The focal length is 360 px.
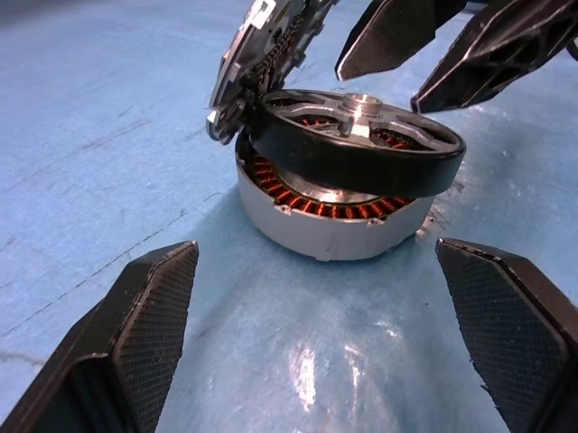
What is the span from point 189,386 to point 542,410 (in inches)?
3.88

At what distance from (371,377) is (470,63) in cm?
10.3

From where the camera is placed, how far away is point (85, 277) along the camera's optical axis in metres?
0.15

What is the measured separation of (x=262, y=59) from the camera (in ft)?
0.43

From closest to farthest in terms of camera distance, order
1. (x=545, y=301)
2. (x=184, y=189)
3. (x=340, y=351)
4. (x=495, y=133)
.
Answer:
(x=545, y=301)
(x=340, y=351)
(x=184, y=189)
(x=495, y=133)

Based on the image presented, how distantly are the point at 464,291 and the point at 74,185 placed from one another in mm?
190

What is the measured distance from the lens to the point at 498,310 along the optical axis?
0.248ft

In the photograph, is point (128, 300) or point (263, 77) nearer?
point (128, 300)

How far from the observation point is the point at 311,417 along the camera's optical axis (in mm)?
113

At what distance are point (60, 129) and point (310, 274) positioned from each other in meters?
0.19

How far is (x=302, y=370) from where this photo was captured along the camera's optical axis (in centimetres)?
12.3

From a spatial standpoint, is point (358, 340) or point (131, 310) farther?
point (358, 340)

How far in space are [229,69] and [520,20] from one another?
0.09 m

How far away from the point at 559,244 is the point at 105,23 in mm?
440

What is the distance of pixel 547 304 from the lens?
63 mm

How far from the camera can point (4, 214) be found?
17.3 centimetres

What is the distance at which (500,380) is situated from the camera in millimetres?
75

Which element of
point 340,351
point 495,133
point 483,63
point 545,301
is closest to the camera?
point 545,301

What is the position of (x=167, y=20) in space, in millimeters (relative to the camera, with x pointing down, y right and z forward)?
(-217, -131, 379)

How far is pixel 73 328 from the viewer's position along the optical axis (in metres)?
0.06

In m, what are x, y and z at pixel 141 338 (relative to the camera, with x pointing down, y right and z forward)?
(0.023, -0.028, 0.068)

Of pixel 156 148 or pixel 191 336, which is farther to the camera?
pixel 156 148

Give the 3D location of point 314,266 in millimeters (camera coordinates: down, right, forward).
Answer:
(20, 11, 153)
